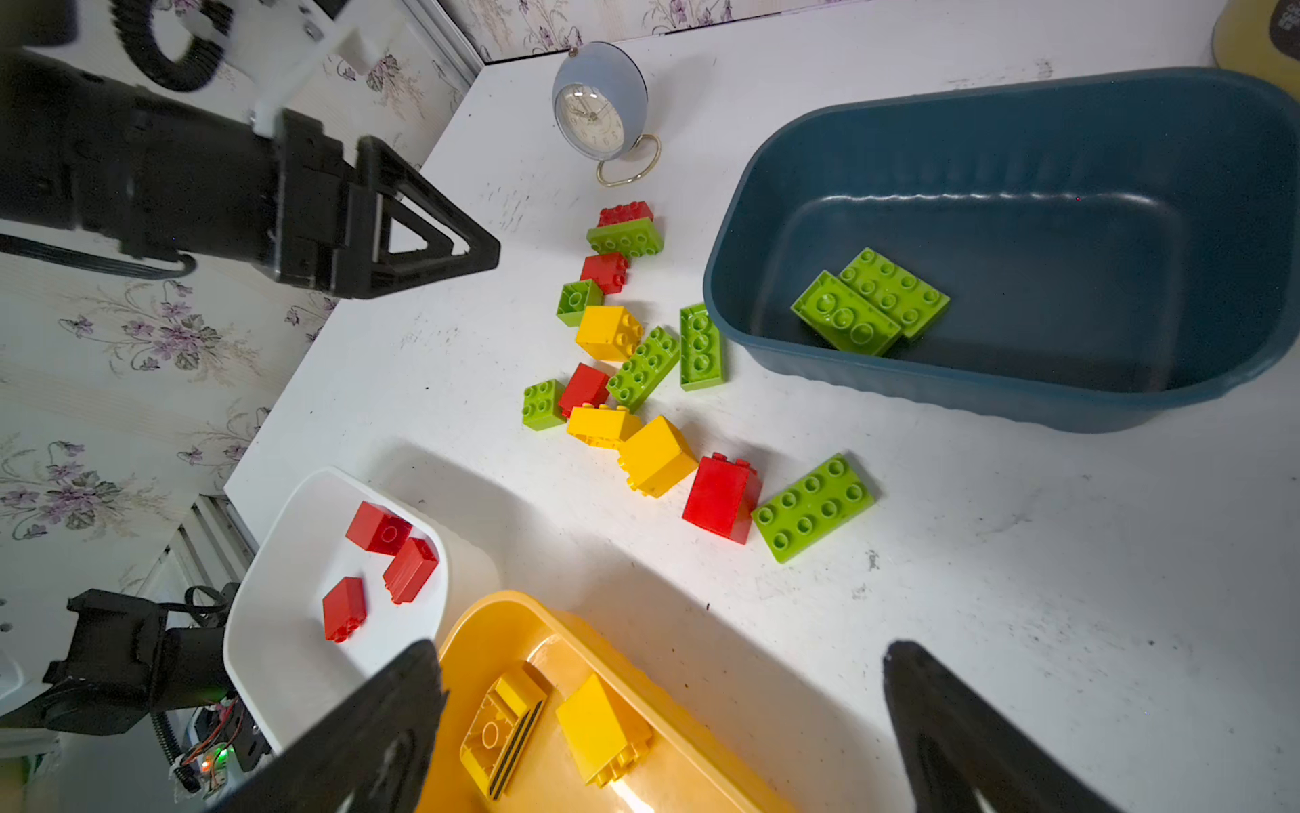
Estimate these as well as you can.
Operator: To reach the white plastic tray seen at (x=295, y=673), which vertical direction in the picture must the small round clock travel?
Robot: Down.
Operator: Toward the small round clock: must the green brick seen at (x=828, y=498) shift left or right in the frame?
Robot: Left.
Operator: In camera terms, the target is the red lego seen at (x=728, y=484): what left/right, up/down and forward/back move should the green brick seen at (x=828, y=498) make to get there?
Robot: Left 0.056 meters, up 0.006 meters, forward 0.007 meters.
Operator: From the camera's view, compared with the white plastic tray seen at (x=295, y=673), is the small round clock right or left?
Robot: Right.
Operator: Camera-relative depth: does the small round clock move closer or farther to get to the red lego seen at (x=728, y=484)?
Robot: Closer.
